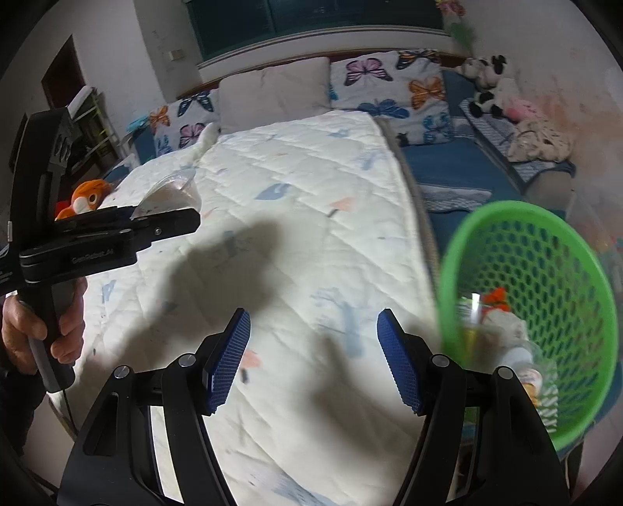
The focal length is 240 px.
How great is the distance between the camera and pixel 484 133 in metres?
0.773

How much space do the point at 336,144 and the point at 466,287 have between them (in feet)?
0.993

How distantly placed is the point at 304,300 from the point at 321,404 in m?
0.085

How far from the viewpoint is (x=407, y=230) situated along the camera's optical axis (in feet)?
0.722

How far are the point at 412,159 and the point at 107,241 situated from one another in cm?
100.8

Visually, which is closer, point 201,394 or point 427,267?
point 201,394

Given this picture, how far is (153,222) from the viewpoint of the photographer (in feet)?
0.422

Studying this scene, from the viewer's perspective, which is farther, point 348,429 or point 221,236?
point 221,236

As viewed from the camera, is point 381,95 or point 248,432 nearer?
point 248,432

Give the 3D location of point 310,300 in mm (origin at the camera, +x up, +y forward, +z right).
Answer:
(-40, 190, -2)

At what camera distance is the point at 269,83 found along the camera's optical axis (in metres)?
0.914

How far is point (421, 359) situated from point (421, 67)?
3.882 feet

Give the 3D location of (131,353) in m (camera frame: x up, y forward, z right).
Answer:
(-0.106, 0.178, -0.188)

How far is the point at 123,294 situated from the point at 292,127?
17.55 inches

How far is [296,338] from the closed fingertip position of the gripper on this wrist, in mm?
53

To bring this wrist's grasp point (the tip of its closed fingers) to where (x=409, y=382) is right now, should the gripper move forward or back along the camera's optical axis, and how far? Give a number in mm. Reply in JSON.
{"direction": "back", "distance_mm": 57}

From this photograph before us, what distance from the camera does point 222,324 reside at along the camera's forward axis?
18.9 cm

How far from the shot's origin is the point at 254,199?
0.994 feet

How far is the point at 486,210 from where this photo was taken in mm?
203

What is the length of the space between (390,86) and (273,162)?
2.765 feet

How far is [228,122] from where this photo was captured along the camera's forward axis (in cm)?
104.1

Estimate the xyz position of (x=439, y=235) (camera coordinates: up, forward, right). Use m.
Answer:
(0.042, 0.581, 0.338)

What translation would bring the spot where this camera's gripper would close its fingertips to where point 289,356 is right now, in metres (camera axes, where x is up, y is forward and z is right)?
(-0.040, 0.033, -0.019)

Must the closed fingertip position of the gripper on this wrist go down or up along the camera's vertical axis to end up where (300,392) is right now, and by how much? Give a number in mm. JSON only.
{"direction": "down", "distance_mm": 60}

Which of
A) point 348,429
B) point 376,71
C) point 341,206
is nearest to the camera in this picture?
point 348,429

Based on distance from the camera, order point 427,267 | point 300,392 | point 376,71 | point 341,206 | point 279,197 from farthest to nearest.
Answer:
point 376,71 → point 279,197 → point 341,206 → point 427,267 → point 300,392

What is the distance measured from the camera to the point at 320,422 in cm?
12.7
